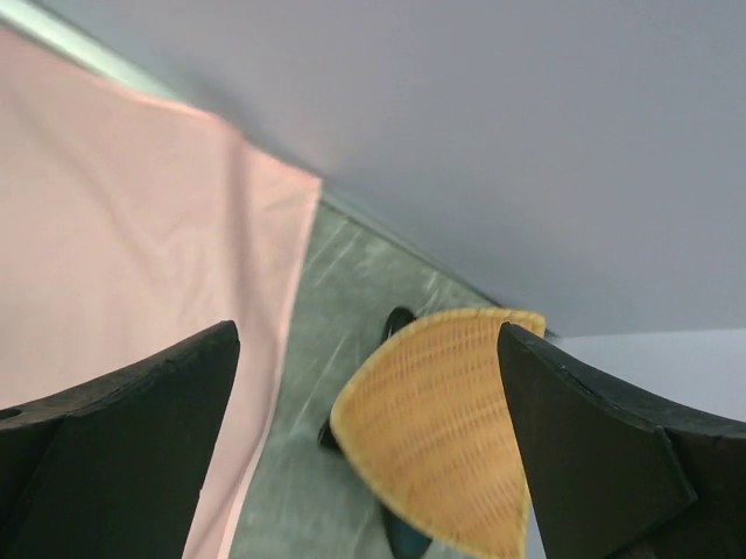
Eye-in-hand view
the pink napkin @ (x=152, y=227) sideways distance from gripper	left by 17.3 cm
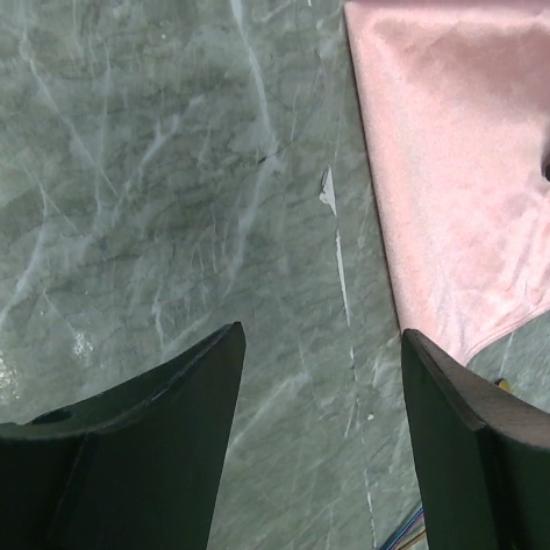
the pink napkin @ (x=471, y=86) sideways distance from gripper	right by 8.8 cm
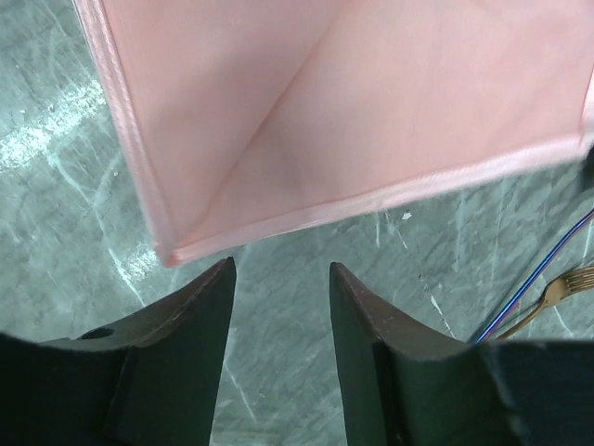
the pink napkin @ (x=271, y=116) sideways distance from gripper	left by 0.6 cm
